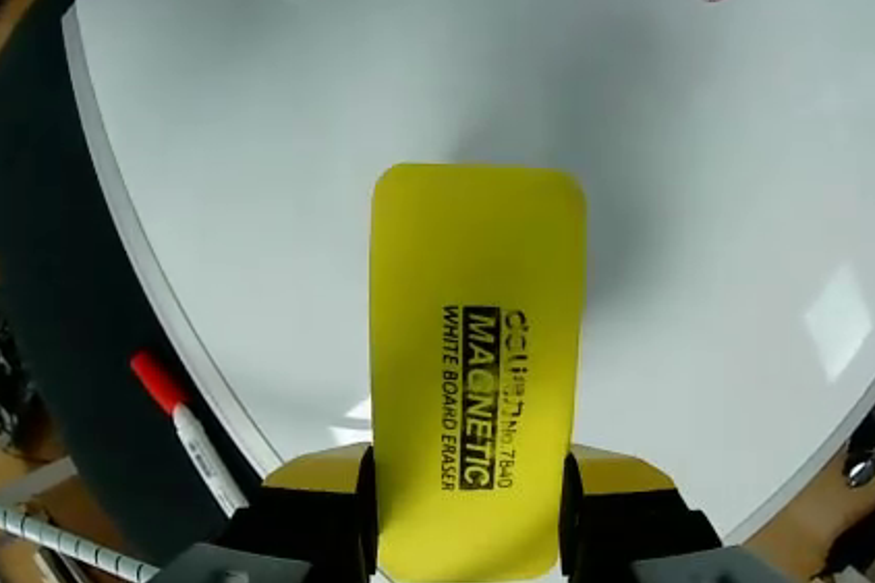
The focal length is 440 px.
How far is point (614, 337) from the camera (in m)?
0.183
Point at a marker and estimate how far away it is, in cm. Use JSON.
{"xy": [156, 380], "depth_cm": 18.1}
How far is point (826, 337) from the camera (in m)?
0.182
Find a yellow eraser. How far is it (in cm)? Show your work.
Location: (480, 245)
Endpoints: (372, 373), (575, 373)
Size in the image = 575 - 372 = 203 px
Physical size ≈ 4.3 cm
Depth = focal length * physical size / size in the image = 440 * 4.3 / 203 = 9.3 cm
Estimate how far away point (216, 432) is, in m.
0.186
